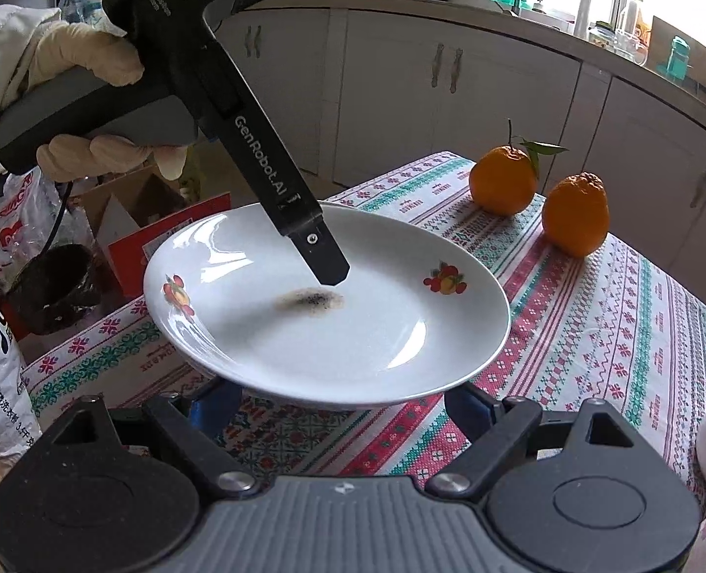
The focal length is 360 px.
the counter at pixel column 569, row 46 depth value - 64.6 centimetres
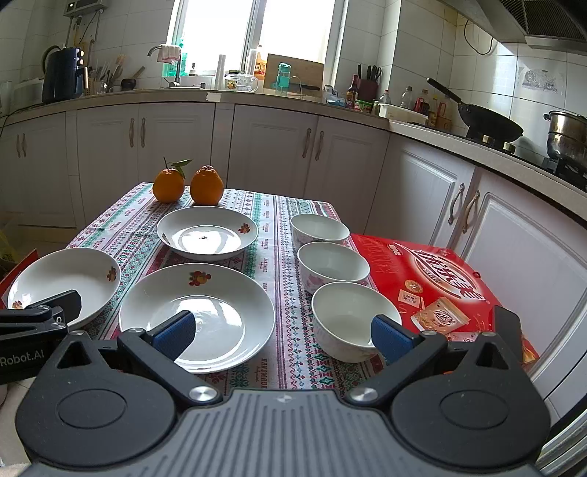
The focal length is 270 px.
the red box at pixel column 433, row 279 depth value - 51.6 centimetres
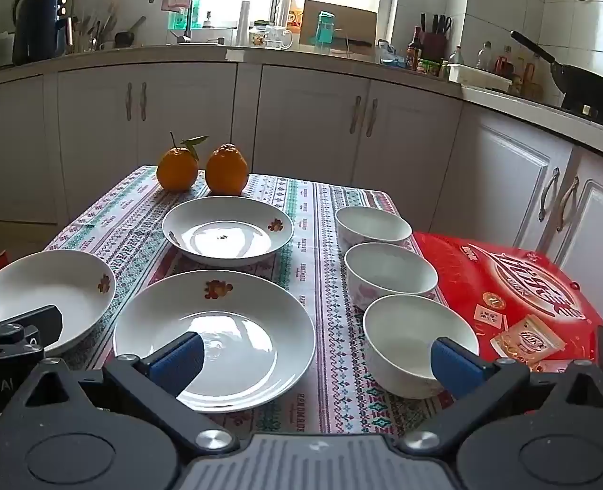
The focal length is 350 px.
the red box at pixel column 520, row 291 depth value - 48.9 centimetres
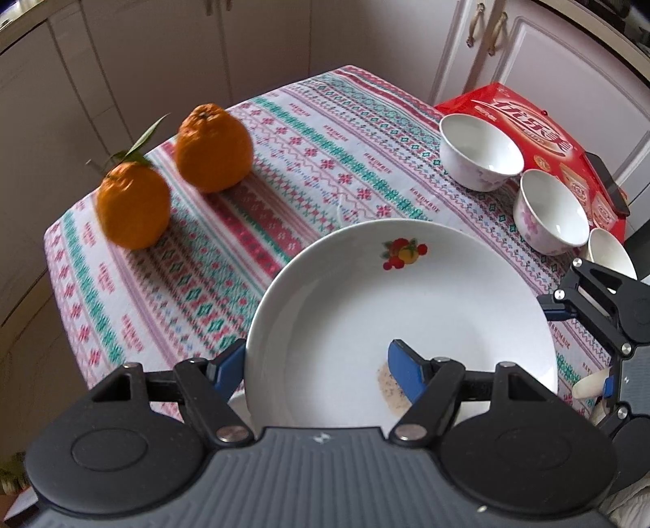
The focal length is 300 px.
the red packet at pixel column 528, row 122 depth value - 44.6 centimetres
